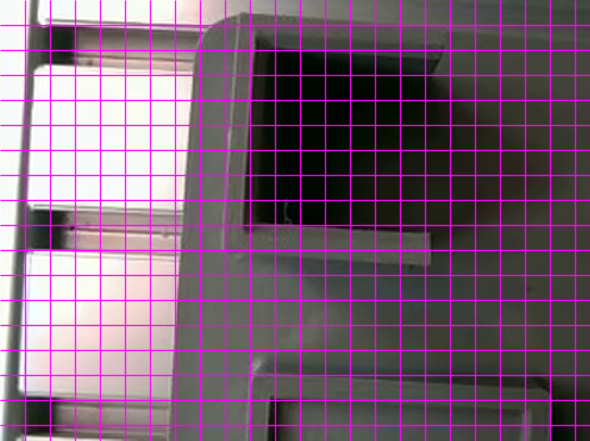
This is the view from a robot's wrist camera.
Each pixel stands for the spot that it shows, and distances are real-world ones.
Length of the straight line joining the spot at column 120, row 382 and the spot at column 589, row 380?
Roughly 0.100 m.
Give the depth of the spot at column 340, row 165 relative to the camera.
Estimated at 0.164 m.
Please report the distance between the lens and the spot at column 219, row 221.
The camera is 0.167 m from the spot at column 219, row 221.
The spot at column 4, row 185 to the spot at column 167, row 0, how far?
0.054 m or so.
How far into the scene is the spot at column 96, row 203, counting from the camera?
It's roughly 0.175 m from the lens.
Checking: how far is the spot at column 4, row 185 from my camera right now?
The spot at column 4, row 185 sits about 0.177 m away.
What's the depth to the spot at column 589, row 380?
The depth is 0.161 m.
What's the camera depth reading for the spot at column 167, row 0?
Roughly 0.175 m from the viewpoint.
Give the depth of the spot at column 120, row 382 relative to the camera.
The depth is 0.175 m.
